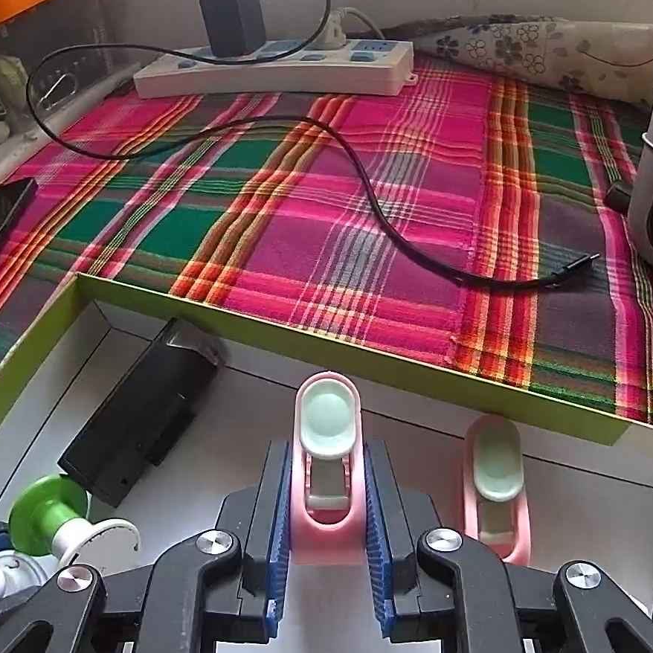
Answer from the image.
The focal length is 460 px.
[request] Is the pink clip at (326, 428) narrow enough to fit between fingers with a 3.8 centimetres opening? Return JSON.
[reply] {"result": true}
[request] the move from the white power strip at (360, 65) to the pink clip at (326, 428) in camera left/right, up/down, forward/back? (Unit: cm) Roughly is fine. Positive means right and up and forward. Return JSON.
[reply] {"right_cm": -3, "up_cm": -22, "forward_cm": -18}
